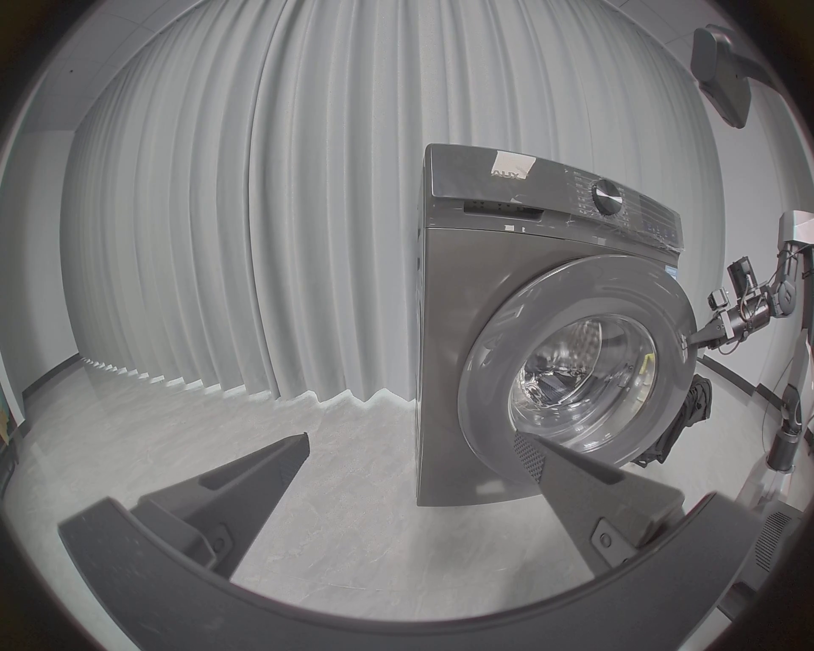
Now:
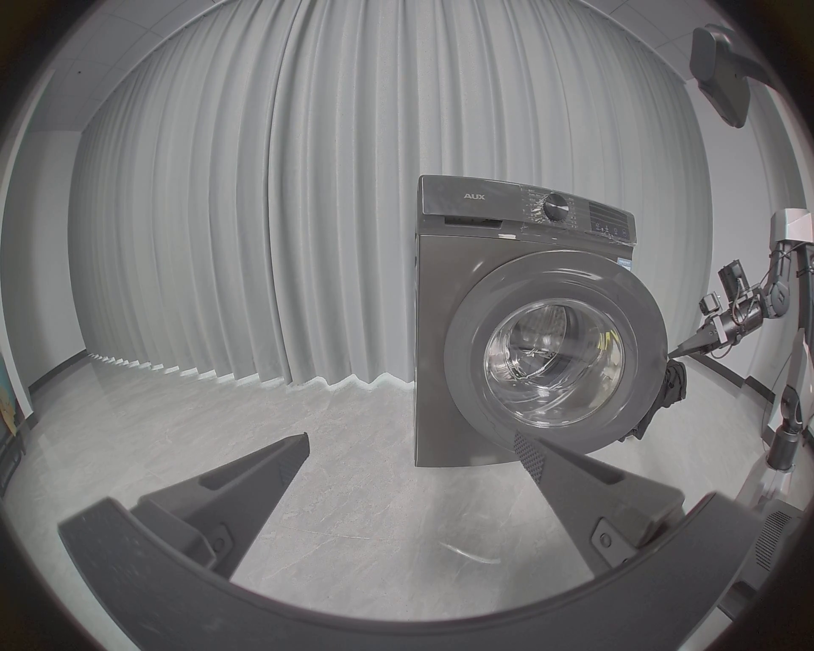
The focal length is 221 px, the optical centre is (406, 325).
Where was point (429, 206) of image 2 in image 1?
[442, 186]
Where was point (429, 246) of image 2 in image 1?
[440, 244]
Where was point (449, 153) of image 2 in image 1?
[457, 136]
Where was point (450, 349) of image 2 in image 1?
[468, 386]
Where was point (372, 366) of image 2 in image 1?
[368, 382]
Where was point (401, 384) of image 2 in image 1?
[401, 402]
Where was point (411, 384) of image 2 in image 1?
[412, 403]
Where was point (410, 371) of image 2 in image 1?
[412, 389]
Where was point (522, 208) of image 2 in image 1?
[567, 195]
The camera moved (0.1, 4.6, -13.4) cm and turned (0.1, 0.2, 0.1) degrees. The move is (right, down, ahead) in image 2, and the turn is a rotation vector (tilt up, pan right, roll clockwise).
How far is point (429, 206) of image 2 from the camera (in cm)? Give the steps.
Match in image 1: (442, 186)
Lens distortion: too large to triangulate
Depth ≈ 39.6 cm
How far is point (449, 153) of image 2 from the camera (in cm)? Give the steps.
Match in image 1: (457, 136)
Lens distortion: too large to triangulate
Depth ≈ 76.2 cm
